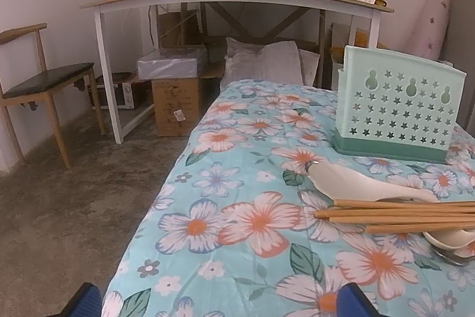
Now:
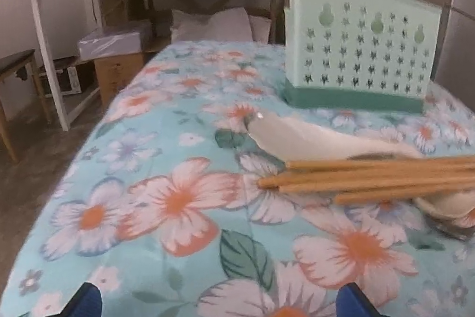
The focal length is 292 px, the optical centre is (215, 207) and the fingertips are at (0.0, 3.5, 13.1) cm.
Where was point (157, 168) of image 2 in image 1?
[241, 196]
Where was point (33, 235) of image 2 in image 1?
[144, 236]
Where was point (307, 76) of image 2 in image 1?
[353, 129]
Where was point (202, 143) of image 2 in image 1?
[274, 180]
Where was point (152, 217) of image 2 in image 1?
[242, 230]
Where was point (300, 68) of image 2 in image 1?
[347, 123]
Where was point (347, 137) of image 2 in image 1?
[379, 183]
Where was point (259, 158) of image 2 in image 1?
[314, 195]
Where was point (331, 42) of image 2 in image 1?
[374, 102]
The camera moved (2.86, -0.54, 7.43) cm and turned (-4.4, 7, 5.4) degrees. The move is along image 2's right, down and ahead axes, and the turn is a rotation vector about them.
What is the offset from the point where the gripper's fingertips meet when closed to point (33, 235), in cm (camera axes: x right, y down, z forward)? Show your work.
In image 1: (144, 236)
Lens distortion: too large to triangulate
Depth ≈ 15.7 cm
Right of the camera ≈ -11.4 cm
Down from the camera ≈ 1.8 cm
From the fingertips = (right, down, depth) - fingertips = (-11.4, 1.8, 15.7) - (0.0, 3.5, 13.1) = (-11.4, -1.7, 2.6) cm
Between the fingers? no
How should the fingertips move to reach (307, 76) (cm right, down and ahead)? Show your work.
In image 1: (353, 129)
Lens distortion: too large to triangulate
Depth ≈ 26.5 cm
Right of the camera ≈ 9.4 cm
Down from the camera ≈ -13.3 cm
From the fingertips = (right, down, depth) - fingertips = (9.4, -13.3, 26.5) - (0.0, 3.5, 13.1) = (9.4, -16.8, 13.4) cm
Between the fingers? no
